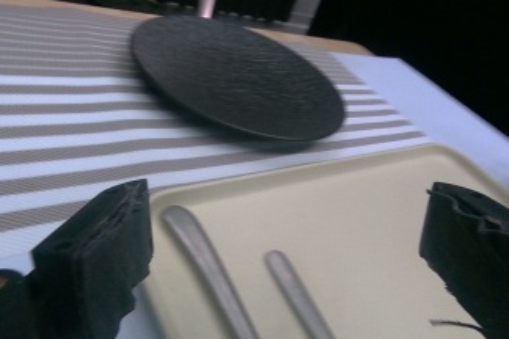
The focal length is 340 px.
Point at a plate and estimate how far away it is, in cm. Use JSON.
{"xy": [217, 68], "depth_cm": 33.5}
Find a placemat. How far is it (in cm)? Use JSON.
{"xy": [63, 129], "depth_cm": 21.8}
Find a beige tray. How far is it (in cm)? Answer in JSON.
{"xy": [335, 212], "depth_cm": 25.1}
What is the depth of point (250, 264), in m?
0.192
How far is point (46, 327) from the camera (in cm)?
6.4
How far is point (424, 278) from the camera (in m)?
0.236
